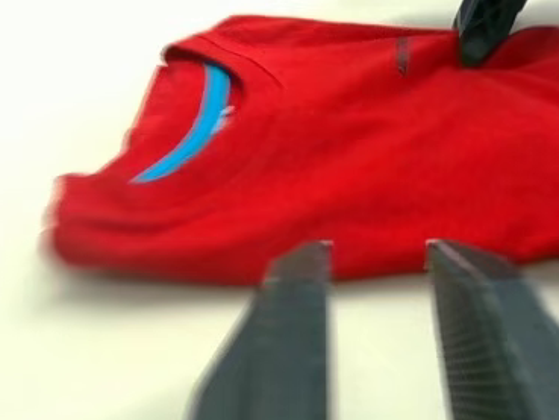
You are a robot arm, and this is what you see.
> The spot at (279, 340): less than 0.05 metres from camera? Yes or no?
No.
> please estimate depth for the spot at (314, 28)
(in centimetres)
About 34 centimetres.
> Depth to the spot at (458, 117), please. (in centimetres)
About 26 centimetres.
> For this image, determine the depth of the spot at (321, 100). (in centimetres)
About 28 centimetres.
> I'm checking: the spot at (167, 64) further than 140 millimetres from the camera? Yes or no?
Yes.
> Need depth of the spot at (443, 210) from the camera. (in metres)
About 0.21 metres.
